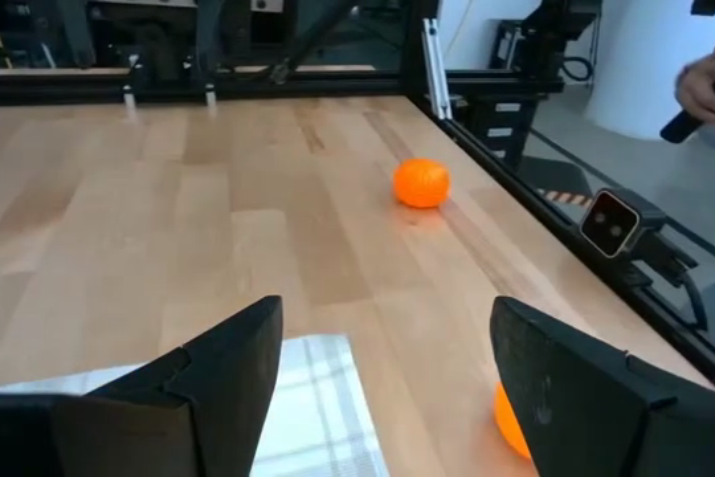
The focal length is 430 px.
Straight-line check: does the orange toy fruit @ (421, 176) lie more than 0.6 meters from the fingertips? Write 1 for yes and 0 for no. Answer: 0
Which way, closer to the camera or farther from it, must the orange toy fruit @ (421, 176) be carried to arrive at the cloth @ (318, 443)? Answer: closer
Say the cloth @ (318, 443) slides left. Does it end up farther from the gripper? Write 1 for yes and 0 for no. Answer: 1
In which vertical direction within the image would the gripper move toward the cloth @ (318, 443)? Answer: down
